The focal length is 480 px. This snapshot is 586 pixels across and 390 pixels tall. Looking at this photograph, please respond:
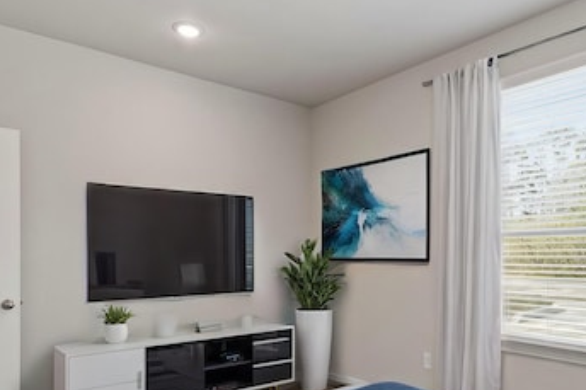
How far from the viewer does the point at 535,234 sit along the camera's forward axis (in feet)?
9.35

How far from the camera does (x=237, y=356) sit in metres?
3.60

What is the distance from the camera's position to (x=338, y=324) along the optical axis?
4.24 m

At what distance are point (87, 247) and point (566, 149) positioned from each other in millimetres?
3182

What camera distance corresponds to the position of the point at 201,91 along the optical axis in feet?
13.7

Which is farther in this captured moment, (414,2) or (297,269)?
(297,269)

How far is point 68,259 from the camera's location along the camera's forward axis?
3.44 meters

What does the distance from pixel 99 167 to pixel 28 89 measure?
0.62 meters

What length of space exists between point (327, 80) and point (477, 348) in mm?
2422

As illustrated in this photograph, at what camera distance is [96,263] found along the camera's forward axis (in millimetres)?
3516

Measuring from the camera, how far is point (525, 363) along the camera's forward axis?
276 centimetres

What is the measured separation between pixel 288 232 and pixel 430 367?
179 centimetres

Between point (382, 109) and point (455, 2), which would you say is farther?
point (382, 109)

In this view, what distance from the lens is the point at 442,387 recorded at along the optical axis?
3121mm

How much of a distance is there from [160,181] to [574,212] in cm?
290

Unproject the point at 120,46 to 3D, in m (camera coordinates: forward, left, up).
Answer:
(3.65, 1.15, 0.98)

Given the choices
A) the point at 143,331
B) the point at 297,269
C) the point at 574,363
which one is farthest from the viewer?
the point at 297,269

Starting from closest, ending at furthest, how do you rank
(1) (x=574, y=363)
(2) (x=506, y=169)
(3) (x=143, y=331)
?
(1) (x=574, y=363), (2) (x=506, y=169), (3) (x=143, y=331)

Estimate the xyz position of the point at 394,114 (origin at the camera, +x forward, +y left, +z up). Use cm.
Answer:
(391, -83, 62)

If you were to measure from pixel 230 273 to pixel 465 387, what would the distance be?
2.07m

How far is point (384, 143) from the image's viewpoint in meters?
3.96

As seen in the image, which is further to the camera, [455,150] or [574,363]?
[455,150]

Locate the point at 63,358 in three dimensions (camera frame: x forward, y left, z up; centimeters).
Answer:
(300, 137, -100)
